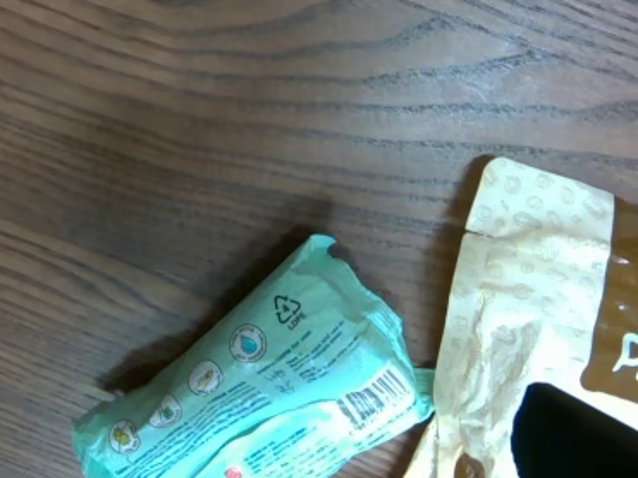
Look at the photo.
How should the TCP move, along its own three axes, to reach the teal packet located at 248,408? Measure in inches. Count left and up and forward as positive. (-0.1, -3.0, 3.0)
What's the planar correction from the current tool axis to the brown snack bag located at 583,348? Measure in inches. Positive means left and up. (-4.2, -1.6)
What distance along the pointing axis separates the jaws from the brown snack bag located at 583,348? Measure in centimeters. 6.4
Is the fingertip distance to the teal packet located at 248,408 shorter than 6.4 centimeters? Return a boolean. False
